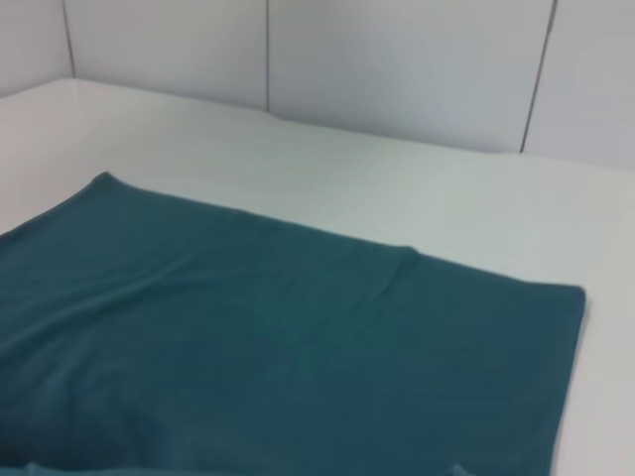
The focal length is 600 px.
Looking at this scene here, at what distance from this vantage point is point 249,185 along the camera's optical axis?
2.359 feet

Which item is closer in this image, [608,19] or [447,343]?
[447,343]

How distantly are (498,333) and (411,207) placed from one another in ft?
0.756

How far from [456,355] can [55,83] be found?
2.937 feet

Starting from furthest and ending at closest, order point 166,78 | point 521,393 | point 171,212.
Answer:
point 166,78, point 171,212, point 521,393

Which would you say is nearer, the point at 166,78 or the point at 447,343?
the point at 447,343

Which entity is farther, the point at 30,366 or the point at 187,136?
the point at 187,136

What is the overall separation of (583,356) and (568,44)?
441mm

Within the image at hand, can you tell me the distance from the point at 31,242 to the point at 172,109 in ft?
1.441

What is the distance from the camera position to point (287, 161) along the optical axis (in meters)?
0.793

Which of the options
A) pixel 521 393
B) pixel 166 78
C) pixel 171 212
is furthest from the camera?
pixel 166 78

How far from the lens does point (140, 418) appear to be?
39.1 centimetres

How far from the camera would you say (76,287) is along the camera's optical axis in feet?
1.715

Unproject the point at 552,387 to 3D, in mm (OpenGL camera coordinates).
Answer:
(164, -105, -433)

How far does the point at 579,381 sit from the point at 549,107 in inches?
17.93

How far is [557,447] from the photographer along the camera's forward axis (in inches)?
15.18

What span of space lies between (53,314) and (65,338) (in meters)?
0.037

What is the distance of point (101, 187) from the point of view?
2.289 feet

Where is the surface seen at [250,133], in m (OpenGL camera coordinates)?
(-0.106, 0.157, -0.882)

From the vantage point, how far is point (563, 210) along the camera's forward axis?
2.242 feet

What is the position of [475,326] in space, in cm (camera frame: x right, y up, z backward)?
(12.4, -7.1, -49.1)

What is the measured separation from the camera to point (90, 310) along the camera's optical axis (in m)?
0.493

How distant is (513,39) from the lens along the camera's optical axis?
755 millimetres
